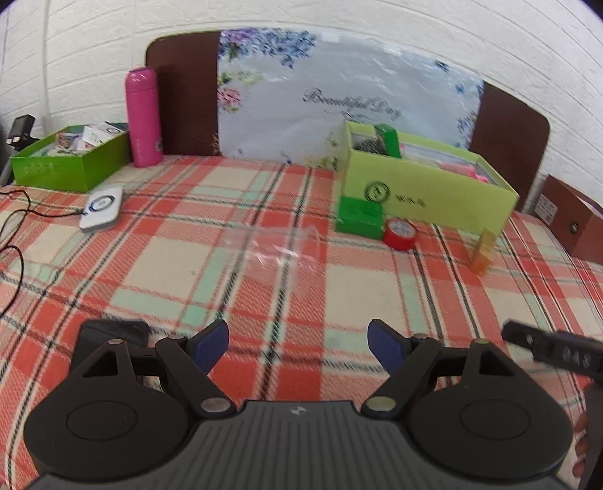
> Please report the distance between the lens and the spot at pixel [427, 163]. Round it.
14 in.
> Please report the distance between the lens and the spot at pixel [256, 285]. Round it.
10 in.
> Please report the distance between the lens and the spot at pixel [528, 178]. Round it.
18 in.
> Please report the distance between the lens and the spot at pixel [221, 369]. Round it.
8 in.
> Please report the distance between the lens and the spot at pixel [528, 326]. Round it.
6 in.
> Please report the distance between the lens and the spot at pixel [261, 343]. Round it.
9 in.
